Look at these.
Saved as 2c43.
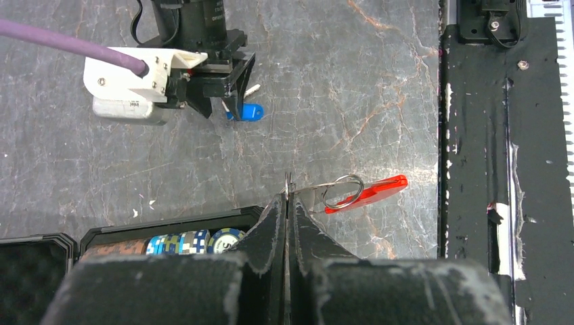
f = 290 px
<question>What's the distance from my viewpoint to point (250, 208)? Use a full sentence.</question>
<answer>The z-distance from the camera to point (250, 208) is 28.4 centimetres.</answer>
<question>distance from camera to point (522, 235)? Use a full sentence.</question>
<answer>Measured from the camera, point (522, 235) is 28.4 centimetres away.</answer>
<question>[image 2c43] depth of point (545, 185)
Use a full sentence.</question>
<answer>The z-distance from the camera to point (545, 185) is 29.0 centimetres.</answer>
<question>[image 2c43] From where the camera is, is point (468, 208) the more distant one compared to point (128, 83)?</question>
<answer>yes</answer>
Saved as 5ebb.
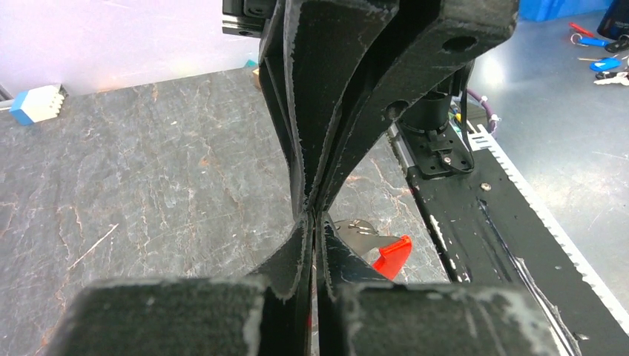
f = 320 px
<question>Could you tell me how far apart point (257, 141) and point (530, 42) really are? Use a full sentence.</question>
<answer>The vector from point (257, 141) to point (530, 42) has a length of 53.0 centimetres.</answer>
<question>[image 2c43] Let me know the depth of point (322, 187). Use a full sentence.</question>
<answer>The camera depth at point (322, 187) is 32.9 centimetres.</answer>
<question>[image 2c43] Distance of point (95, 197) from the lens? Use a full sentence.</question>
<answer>Point (95, 197) appears at a camera distance of 37.5 centimetres.</answer>
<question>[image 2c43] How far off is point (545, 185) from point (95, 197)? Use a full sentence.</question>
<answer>Point (95, 197) and point (545, 185) sit about 51.4 centimetres from each other.</answer>
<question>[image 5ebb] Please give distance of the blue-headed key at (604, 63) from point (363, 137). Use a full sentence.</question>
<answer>The actual distance between the blue-headed key at (604, 63) and point (363, 137) is close to 61.9 centimetres.</answer>
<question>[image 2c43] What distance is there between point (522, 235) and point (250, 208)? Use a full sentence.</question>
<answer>The distance from point (522, 235) to point (250, 208) is 26.7 centimetres.</answer>
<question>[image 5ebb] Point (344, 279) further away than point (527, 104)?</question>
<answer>no</answer>
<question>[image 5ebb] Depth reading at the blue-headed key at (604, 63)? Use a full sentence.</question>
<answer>The camera is separated from the blue-headed key at (604, 63) by 51.2 centimetres.</answer>
